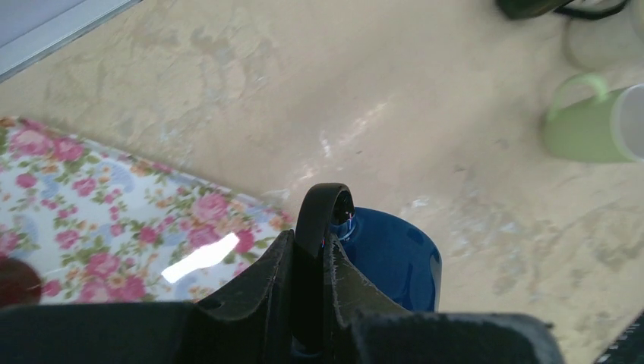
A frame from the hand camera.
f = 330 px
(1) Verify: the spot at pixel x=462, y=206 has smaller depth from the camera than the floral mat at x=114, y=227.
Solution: No
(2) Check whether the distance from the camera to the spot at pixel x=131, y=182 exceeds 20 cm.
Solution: Yes
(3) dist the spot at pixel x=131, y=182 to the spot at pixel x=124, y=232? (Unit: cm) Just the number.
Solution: 5.1
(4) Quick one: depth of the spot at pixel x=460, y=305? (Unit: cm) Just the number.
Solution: 41.0
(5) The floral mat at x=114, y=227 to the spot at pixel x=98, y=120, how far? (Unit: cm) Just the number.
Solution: 10.9
